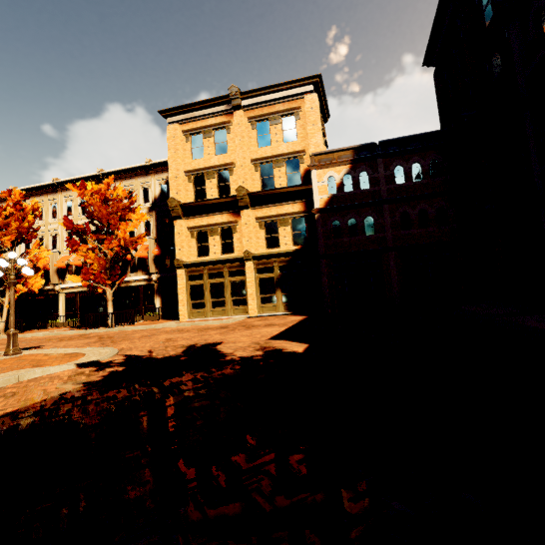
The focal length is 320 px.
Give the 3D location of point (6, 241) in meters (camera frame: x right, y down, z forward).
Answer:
(-19.56, -2.45, 24.74)

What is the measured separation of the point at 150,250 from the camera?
1069 inches

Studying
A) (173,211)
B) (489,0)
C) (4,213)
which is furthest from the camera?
(4,213)

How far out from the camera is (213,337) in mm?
12668

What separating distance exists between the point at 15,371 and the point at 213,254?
46.8 ft

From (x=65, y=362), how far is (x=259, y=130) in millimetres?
17781

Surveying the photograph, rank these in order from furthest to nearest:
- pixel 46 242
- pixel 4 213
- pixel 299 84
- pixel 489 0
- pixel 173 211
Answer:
pixel 46 242, pixel 4 213, pixel 173 211, pixel 299 84, pixel 489 0

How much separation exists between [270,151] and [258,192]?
3.09 m

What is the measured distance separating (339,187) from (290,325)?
31.4 ft

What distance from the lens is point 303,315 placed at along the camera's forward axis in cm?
1888

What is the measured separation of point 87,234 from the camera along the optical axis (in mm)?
21875

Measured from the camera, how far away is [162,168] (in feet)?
91.7

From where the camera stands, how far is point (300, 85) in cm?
2022

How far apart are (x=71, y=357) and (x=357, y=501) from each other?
1117 centimetres

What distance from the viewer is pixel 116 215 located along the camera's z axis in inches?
852

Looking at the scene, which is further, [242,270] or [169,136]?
[169,136]

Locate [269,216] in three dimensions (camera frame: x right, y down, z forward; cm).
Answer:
(-16, -377, 2078)

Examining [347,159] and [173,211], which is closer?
[347,159]

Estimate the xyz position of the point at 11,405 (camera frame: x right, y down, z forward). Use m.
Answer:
(-4.50, 2.28, 5.96)

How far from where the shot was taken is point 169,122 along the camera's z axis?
23097 millimetres

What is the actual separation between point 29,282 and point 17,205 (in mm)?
5965

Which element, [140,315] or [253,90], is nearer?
[253,90]

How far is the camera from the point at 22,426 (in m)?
4.81
